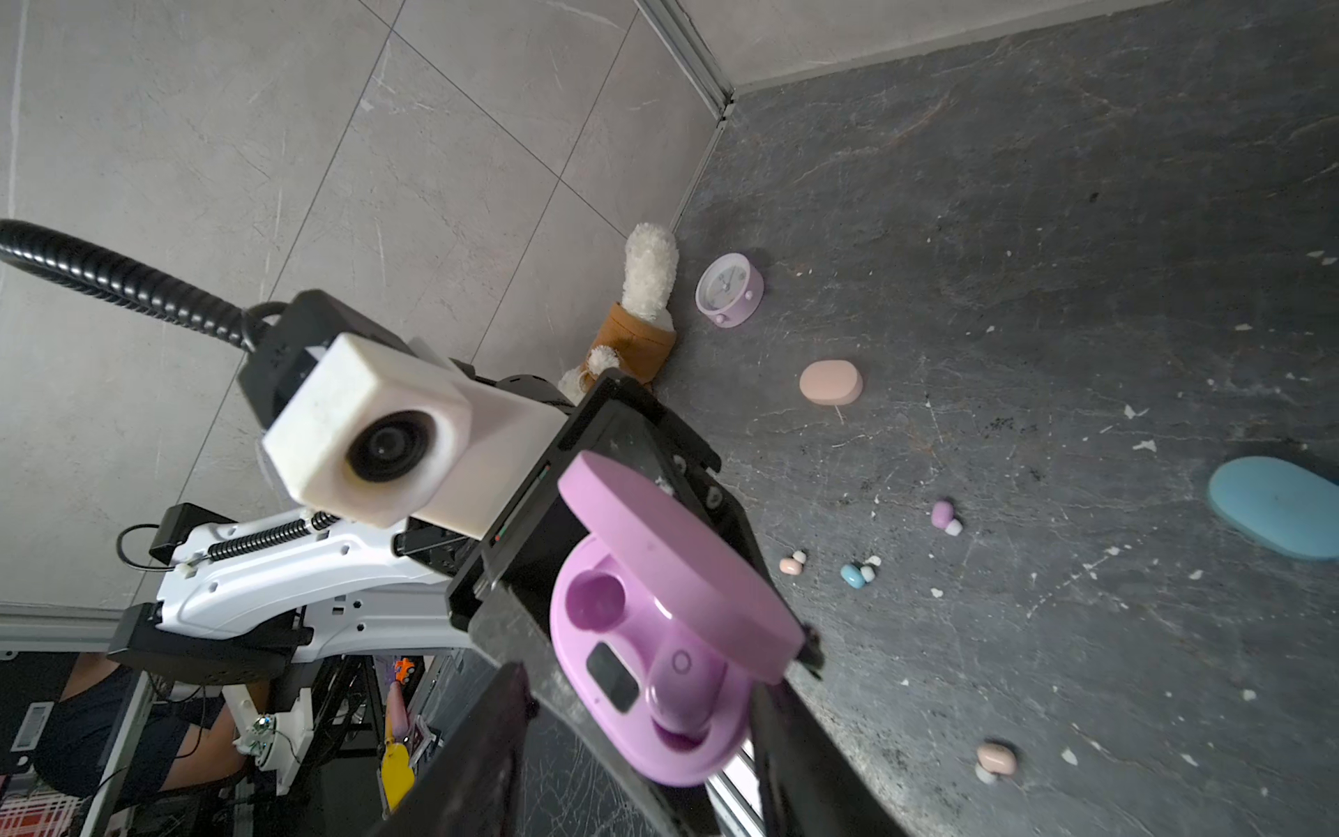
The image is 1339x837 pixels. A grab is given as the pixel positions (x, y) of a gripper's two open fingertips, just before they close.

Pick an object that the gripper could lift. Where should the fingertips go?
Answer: [[921, 522], [972, 513]]

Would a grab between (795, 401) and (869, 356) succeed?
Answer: Yes

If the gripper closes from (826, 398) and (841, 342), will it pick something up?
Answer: No

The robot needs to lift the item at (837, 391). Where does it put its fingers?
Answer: [[818, 428], [844, 348]]

